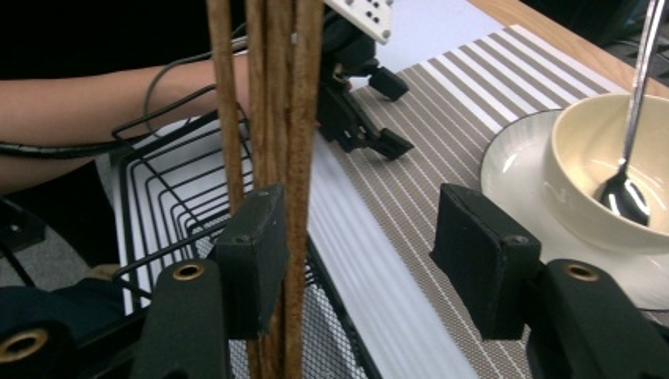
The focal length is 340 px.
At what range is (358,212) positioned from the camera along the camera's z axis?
30.8 centimetres

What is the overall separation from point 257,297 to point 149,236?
11.05 inches

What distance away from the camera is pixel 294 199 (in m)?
0.105

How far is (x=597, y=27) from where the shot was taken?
1268 millimetres

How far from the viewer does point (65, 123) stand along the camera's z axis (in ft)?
0.933

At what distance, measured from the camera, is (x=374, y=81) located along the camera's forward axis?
1.181ft

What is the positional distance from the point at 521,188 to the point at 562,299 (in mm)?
263

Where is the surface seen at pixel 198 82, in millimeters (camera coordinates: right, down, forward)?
(-115, -90, 291)

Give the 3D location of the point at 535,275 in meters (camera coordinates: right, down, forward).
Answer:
(0.042, 0.018, 0.071)

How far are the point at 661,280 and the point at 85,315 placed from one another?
17.53 inches

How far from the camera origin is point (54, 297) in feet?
0.953

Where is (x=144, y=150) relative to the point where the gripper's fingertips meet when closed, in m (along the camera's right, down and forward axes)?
(-0.125, -0.030, 0.097)

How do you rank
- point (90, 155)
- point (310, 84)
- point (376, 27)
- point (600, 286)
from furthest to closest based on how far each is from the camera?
point (90, 155) > point (376, 27) > point (310, 84) > point (600, 286)

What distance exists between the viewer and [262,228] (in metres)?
0.076

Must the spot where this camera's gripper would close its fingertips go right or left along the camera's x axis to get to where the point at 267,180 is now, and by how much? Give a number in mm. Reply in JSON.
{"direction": "left", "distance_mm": 34}

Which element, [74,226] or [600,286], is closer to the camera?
[600,286]

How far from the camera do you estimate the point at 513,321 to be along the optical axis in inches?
2.94

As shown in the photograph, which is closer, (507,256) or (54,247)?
(507,256)

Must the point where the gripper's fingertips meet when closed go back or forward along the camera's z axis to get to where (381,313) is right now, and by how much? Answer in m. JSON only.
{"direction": "forward", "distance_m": 0.145}

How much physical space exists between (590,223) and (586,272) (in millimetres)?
196

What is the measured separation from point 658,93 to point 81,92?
1.880 feet

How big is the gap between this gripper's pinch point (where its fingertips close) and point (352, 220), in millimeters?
193

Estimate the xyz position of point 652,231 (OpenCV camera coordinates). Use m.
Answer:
(0.182, 0.024, 0.194)

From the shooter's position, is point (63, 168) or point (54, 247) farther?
point (54, 247)

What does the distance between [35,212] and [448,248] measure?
489mm

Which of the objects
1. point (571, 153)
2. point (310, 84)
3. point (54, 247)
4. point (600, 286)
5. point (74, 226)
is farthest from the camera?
point (54, 247)

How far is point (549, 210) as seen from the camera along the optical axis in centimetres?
27.4
